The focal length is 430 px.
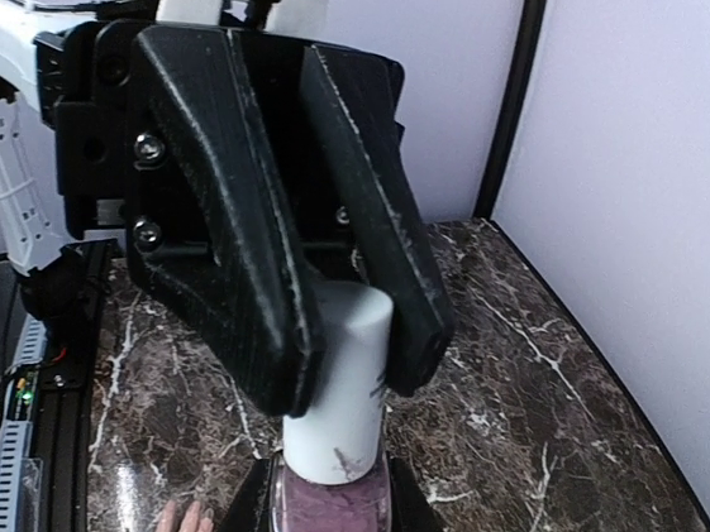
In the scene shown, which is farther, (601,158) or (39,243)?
(601,158)

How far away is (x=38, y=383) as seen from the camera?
0.44m

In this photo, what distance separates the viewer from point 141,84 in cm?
7.8

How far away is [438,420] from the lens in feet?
1.62

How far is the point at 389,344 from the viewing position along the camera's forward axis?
0.213 feet

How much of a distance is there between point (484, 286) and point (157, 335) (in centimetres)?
50.3

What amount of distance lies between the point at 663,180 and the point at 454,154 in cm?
40.5

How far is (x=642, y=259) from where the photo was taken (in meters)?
0.54

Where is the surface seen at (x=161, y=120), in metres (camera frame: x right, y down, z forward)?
(-0.038, -0.028, 0.075)

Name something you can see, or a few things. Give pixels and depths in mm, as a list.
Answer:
- white cap (346, 377): 59 mm

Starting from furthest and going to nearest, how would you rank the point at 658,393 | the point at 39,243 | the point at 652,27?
the point at 658,393
the point at 652,27
the point at 39,243

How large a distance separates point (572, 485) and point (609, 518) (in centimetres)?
6.6

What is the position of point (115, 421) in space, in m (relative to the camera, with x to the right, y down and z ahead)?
(-0.277, 0.184, 0.432)

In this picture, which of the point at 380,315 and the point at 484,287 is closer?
the point at 380,315

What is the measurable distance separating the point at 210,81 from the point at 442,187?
80.3 cm

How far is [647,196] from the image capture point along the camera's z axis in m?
0.51

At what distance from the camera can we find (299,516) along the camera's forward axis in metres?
0.06

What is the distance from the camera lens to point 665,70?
441 millimetres
